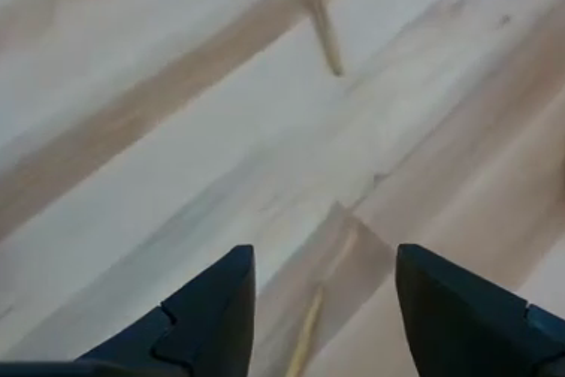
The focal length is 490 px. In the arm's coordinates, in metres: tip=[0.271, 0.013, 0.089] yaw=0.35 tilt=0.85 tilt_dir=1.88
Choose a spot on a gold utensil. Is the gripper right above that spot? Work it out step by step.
Gold utensil: pixel (293, 365)
Where the gripper would land: (298, 346)
Offset right in the image ≈ -0.003 m
Offset up in the image ≈ -0.008 m
Image right, in the arm's axes = (cos(yaw), sin(yaw)) = (cos(0.35), sin(0.35)) = (0.939, 0.343)
Image up, in the arm's axes = (-sin(yaw), cos(yaw)) = (-0.343, 0.939)
Move = offset right × image right + offset up × image up = -0.003 × (0.939, 0.343) + (-0.008) × (-0.343, 0.939) = (0.000, -0.009) m
Goal = tip + move = (0.271, 0.013) + (0.000, -0.009) = (0.271, 0.004) m
Distance to move = √(0.000² + (-0.009)²) = 0.009 m
Lined up (within 0.02 m)? 0.009 < 0.02, so yes
